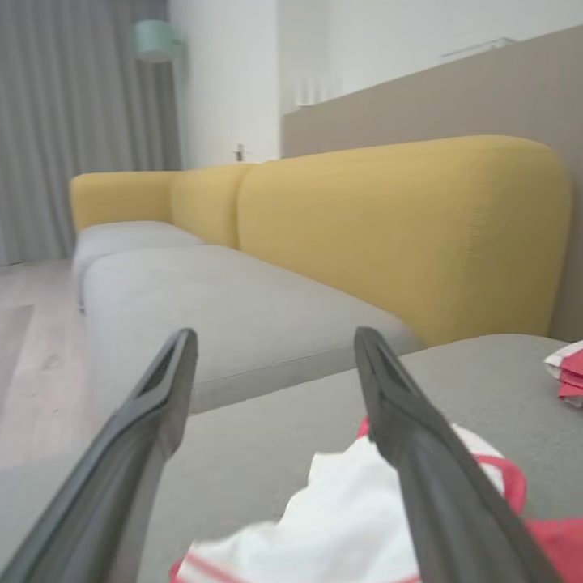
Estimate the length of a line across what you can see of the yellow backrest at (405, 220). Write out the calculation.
Actual size ~ 41.6 cm
Endpoints: (398, 145), (417, 334)
Size in pixels = sqrt((417 - 398)**2 + (334 - 145)**2) = 190 px
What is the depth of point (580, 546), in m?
0.180
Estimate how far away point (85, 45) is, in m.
3.013
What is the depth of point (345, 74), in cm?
178.4
